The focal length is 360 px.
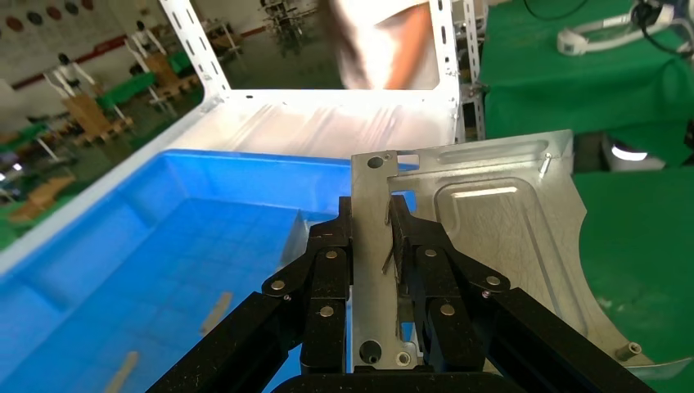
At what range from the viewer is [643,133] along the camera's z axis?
1117 millimetres
